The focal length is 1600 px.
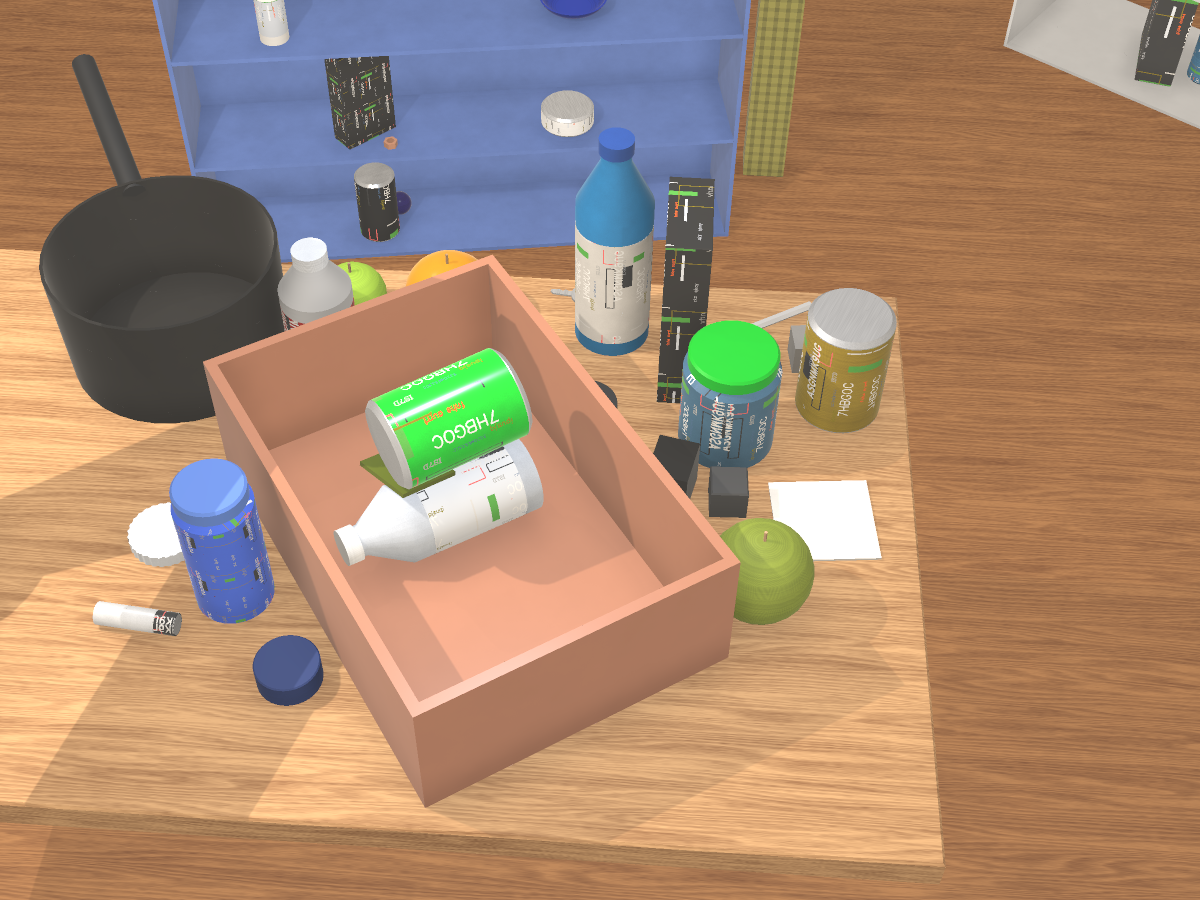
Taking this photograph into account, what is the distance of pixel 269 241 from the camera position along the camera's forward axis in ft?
4.666

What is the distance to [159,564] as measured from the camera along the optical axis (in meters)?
1.282

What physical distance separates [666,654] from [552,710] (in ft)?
0.316

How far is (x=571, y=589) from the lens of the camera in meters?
1.271

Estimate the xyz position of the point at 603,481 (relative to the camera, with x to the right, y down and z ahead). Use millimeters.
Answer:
(3, 26, 1304)

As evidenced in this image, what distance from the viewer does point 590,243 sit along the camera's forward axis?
1359mm

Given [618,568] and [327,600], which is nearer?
[327,600]

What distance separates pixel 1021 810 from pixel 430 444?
1.135 metres

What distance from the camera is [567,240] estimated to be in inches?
106.04

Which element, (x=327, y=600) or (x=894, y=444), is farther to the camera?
(x=894, y=444)

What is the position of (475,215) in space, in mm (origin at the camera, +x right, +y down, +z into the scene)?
(-213, -401, 2733)

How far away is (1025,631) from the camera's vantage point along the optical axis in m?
2.180

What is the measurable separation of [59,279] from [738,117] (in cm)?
138.2

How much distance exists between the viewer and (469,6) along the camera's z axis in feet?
8.062

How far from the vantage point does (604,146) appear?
1303 millimetres

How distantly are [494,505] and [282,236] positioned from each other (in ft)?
5.073

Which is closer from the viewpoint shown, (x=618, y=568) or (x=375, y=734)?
(x=375, y=734)
